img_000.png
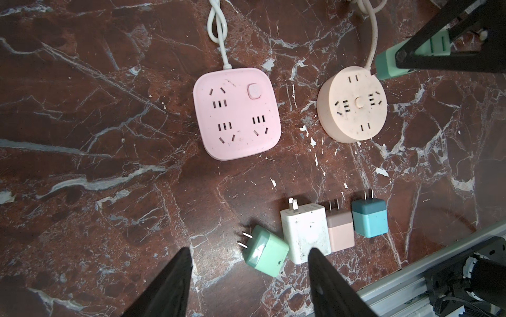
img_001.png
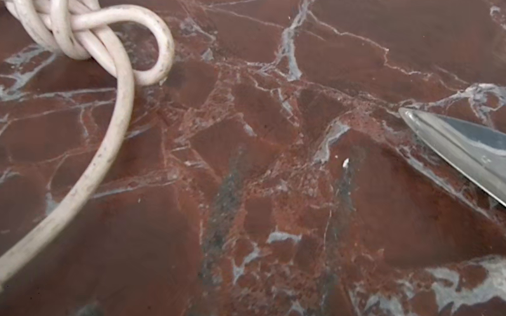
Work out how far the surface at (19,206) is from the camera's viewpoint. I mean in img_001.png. 188 mm
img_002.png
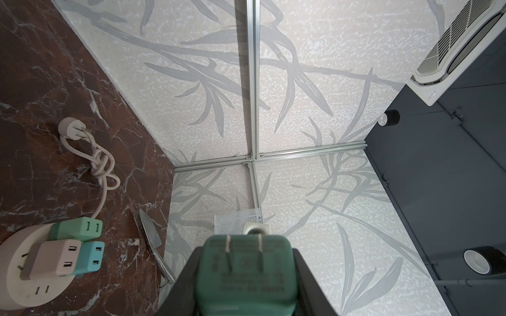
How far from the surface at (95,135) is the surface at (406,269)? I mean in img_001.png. 148 mm
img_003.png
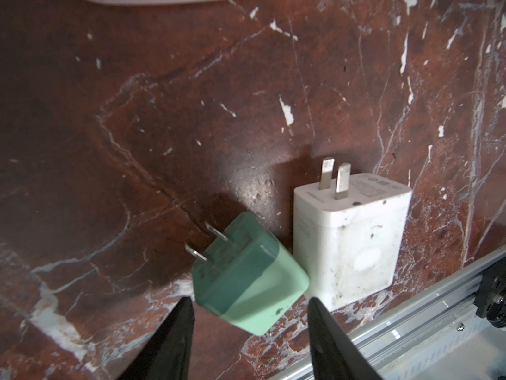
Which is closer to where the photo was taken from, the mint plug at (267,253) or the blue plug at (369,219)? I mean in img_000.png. the mint plug
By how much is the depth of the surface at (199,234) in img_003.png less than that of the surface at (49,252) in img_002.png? 127 mm
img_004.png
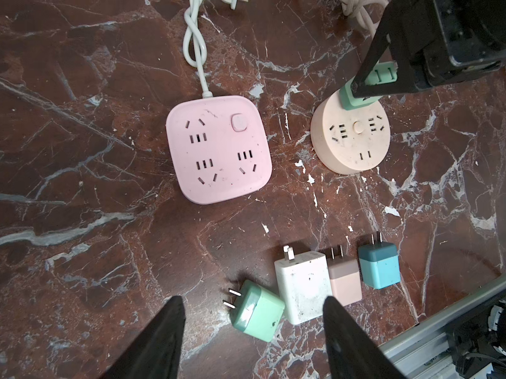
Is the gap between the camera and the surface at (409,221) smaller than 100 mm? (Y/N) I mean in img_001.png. N
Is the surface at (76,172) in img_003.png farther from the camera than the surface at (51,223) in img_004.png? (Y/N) N
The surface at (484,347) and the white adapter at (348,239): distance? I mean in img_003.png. 439 mm
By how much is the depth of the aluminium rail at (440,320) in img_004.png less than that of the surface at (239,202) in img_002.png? 488 mm
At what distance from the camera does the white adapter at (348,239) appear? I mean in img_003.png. 98 mm
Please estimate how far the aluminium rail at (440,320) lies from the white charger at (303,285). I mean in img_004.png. 246 mm
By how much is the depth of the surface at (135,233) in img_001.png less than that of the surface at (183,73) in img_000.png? 42 mm
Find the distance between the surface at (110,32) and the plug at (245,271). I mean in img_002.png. 572 mm
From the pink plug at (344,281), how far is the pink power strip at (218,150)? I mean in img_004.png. 197 mm
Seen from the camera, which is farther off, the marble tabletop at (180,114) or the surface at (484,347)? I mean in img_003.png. the surface at (484,347)
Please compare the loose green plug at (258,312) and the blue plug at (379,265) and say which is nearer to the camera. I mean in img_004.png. the loose green plug
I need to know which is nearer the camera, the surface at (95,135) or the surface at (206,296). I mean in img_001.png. the surface at (206,296)
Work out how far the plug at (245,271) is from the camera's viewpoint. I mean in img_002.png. 73 mm
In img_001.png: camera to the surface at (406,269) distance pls 189 mm
